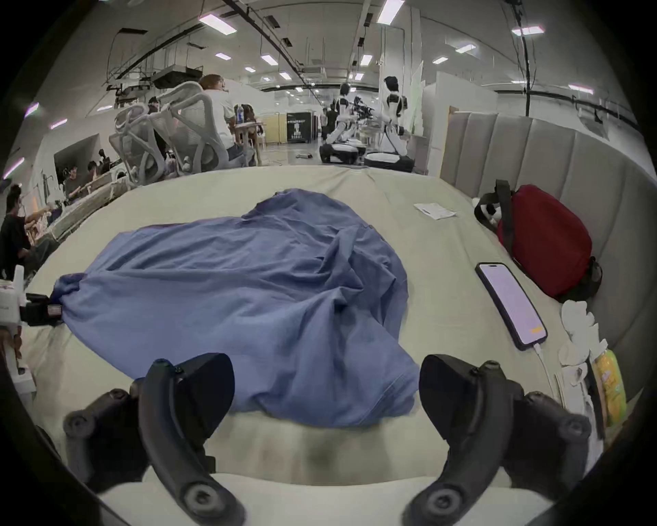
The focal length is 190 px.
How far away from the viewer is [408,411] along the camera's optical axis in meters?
0.12

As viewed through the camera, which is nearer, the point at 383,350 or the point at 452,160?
the point at 383,350

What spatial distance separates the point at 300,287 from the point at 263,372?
102 millimetres

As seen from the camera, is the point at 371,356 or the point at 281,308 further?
the point at 281,308

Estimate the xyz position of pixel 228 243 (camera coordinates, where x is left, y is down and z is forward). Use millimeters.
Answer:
(156, -31, 279)

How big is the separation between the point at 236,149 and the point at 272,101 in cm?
604.0

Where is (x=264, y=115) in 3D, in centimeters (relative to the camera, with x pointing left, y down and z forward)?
(213.8, -492.2, 505.2)

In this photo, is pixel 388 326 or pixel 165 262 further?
pixel 165 262

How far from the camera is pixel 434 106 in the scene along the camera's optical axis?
73.76 inches

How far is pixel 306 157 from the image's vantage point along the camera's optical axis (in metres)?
3.81

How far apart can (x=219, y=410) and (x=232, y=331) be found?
107 millimetres

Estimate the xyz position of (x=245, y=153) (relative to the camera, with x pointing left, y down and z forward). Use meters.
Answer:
(0.641, -0.846, 1.273)

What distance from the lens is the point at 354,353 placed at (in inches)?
5.80

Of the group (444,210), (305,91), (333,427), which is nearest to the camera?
(333,427)

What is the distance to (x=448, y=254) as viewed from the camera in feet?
0.95

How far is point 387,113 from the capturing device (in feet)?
6.59

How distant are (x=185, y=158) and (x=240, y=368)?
1.36 meters

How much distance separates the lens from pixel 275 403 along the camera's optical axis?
0.386 feet

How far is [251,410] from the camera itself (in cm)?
11.8

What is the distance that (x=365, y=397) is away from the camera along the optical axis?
0.384 ft

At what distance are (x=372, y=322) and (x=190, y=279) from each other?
225mm

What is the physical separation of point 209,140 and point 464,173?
1351mm

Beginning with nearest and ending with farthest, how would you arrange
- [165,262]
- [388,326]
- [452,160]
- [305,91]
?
[388,326]
[165,262]
[452,160]
[305,91]
